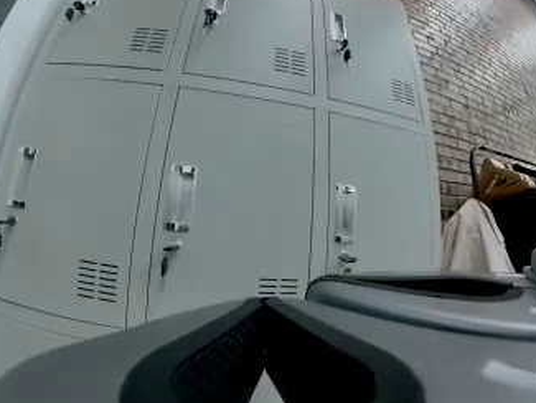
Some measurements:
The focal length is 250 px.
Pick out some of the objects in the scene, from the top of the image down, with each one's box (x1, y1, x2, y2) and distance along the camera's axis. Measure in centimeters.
gray metal locker: [147, 88, 313, 320]; 39.9 cm
gray metal locker: [327, 114, 434, 273]; 46.4 cm
beige hanging cloth: [442, 198, 515, 274]; 68.2 cm

